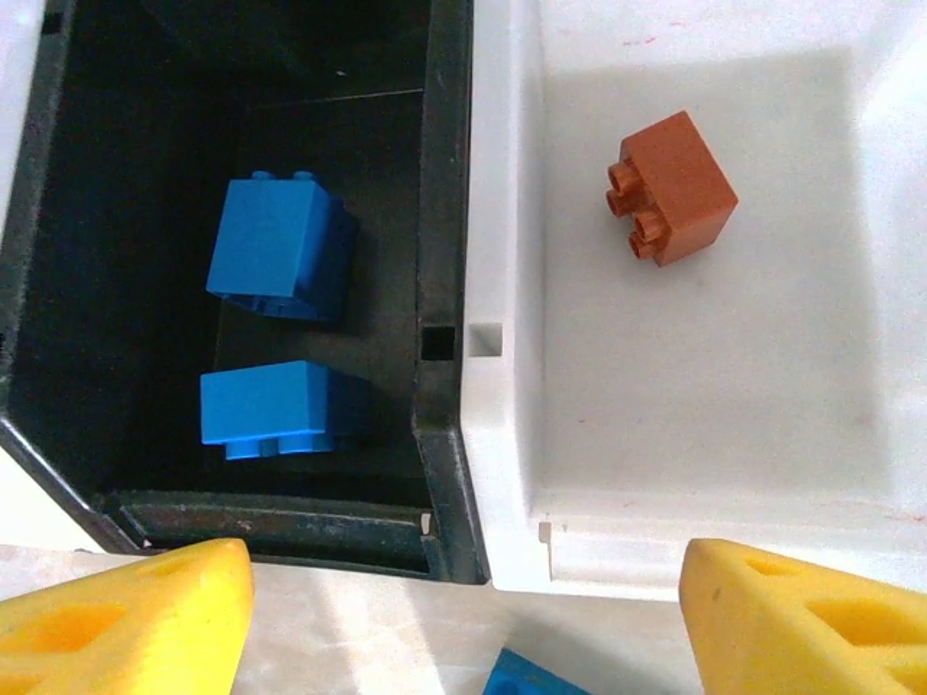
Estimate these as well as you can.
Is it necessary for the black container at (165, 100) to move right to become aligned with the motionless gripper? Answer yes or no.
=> Yes
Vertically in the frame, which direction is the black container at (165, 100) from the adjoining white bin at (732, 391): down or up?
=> Up
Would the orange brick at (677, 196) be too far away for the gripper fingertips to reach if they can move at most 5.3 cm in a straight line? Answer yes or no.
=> Yes
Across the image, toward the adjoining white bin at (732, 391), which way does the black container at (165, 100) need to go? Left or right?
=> Right
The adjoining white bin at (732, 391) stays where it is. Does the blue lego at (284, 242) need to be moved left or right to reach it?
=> Right
